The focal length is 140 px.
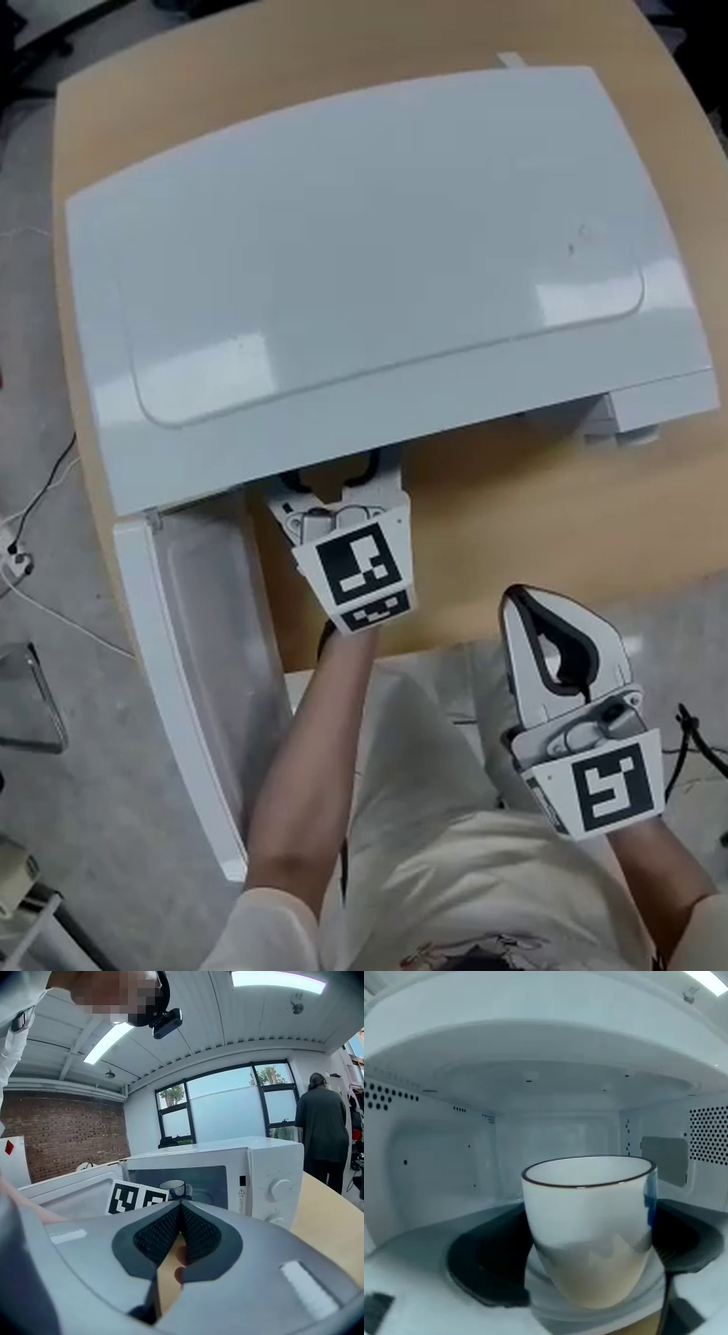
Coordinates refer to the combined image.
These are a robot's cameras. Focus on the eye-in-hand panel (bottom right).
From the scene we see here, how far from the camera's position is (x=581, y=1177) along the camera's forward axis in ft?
0.343

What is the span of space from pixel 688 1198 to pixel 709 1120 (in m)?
0.111

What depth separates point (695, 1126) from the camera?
108 mm

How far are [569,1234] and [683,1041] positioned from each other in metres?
0.108

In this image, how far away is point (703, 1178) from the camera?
0.104 meters

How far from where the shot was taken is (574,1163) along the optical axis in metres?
0.105

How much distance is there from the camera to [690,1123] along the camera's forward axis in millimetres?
112

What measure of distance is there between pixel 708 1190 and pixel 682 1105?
114 mm

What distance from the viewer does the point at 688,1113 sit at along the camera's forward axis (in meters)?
0.113

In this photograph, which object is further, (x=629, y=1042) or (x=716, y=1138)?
(x=716, y=1138)

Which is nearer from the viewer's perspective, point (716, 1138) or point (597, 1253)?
point (597, 1253)

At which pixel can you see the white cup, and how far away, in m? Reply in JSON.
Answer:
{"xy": [588, 1225], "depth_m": 0.055}

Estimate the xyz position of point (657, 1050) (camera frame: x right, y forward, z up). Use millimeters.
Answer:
(49, 41, 47)

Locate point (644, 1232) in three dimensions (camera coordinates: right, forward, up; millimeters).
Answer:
(46, 56, -42)

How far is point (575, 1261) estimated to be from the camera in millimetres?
62

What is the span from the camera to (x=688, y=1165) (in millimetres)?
126

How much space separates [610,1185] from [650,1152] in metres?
0.221
